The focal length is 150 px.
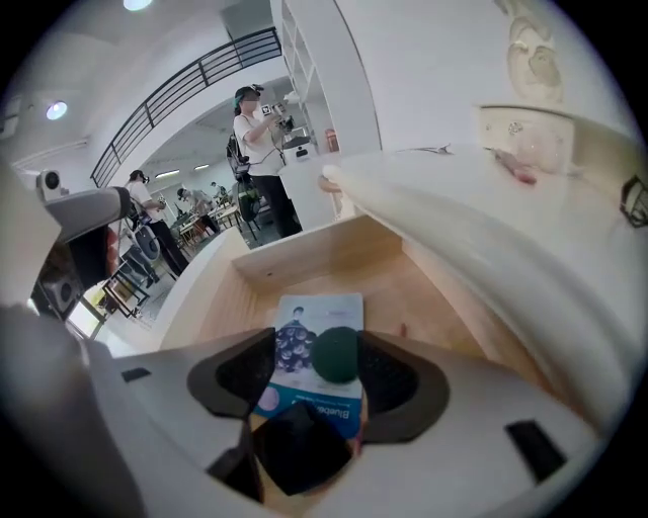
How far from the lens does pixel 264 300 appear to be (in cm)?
22.6

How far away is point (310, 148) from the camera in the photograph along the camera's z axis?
1.814 metres

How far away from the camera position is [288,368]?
0.138m

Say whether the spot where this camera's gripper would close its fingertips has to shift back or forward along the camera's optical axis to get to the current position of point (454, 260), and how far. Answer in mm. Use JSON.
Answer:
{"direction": "back", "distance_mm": 57}

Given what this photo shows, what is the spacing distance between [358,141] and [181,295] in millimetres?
949

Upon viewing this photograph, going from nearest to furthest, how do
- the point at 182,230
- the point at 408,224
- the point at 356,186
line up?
1. the point at 408,224
2. the point at 356,186
3. the point at 182,230

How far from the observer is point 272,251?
0.205m

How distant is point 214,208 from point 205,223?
380 millimetres

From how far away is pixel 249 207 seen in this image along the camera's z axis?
1.346 m

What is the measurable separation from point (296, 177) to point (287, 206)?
595 millimetres

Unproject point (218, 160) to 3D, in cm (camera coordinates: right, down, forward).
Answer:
(-240.3, -241.4, 296.7)

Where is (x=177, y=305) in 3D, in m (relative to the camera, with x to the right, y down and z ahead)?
(-0.129, 0.043, 0.110)

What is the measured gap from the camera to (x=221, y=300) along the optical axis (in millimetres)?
159

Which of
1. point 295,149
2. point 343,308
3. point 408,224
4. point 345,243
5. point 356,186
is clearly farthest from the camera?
point 295,149

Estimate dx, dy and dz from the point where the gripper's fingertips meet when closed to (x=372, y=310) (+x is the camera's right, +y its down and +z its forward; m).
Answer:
(0.071, 0.006, 0.060)

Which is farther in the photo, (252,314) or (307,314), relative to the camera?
(252,314)

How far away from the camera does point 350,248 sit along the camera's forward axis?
211mm

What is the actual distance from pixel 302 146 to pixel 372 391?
2.372m

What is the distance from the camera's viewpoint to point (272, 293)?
0.232 m

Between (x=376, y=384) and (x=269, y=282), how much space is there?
0.197 m

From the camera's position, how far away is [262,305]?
221 millimetres

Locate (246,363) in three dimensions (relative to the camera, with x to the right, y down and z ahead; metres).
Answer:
(-0.034, 0.050, 0.061)

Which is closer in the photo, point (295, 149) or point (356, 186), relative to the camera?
point (356, 186)

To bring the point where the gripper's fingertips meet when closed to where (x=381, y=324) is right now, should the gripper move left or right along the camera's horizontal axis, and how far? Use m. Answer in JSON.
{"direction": "right", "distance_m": 0.077}

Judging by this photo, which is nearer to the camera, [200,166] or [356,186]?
[356,186]

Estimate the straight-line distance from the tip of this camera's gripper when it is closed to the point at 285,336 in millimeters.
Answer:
79

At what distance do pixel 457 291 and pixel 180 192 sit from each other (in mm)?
4178
